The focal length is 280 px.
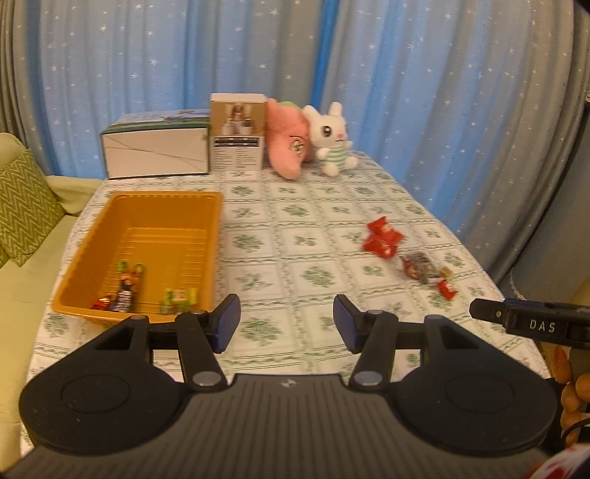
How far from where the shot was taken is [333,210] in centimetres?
58.0

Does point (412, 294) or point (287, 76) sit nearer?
point (412, 294)

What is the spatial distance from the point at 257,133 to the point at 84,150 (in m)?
0.916

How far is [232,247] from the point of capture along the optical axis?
460 mm

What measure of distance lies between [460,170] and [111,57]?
1.469 meters

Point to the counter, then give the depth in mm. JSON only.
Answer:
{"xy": [281, 236], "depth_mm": 498}

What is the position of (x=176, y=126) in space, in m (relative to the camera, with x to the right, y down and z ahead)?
(-0.257, -0.247, 0.566)

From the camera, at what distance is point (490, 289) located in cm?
43.3

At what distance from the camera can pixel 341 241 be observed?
507 millimetres

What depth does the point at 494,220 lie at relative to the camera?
3.392 ft

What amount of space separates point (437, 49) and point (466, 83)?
156mm

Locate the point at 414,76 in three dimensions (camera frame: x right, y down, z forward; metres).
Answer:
(0.442, -0.548, 0.774)

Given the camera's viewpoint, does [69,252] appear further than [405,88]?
No

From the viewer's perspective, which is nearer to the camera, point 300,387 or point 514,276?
point 300,387

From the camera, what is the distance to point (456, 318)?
37.7 centimetres

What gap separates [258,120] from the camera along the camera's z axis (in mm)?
616

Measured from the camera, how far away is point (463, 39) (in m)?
0.622

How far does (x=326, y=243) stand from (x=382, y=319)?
0.405 m

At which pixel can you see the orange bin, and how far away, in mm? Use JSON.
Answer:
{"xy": [148, 236], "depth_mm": 450}
